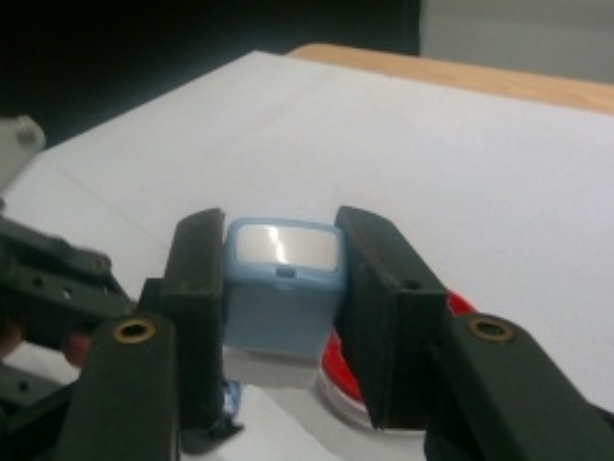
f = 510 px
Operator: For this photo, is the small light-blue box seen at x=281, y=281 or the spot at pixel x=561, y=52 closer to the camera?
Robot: small light-blue box seen at x=281, y=281
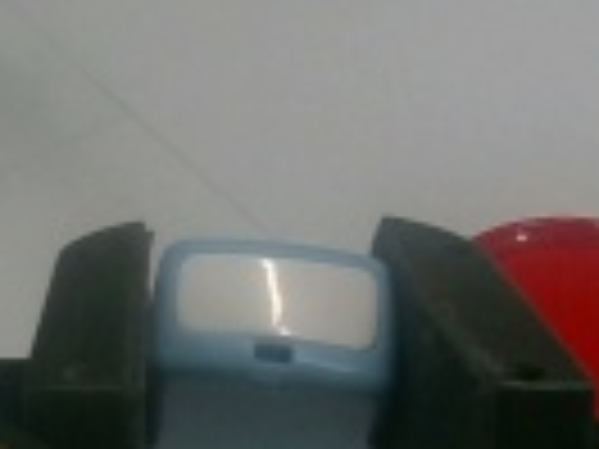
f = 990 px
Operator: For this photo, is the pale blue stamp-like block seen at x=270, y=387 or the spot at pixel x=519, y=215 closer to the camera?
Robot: pale blue stamp-like block seen at x=270, y=387
